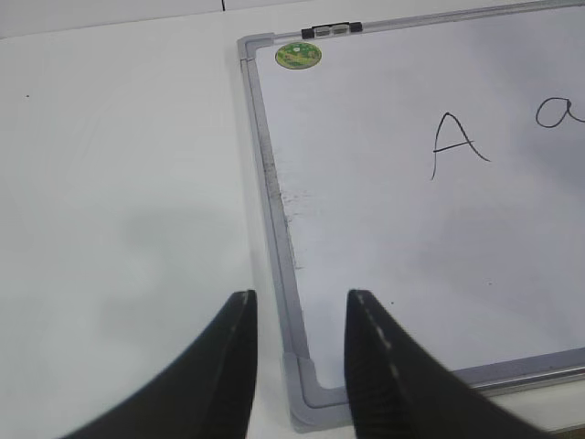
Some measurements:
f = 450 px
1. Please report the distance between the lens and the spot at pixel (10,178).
43.6 centimeters from the camera.
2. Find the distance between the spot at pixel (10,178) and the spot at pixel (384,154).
Roughly 35.9 centimeters in a straight line.
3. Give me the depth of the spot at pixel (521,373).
It's about 29.0 centimeters away.
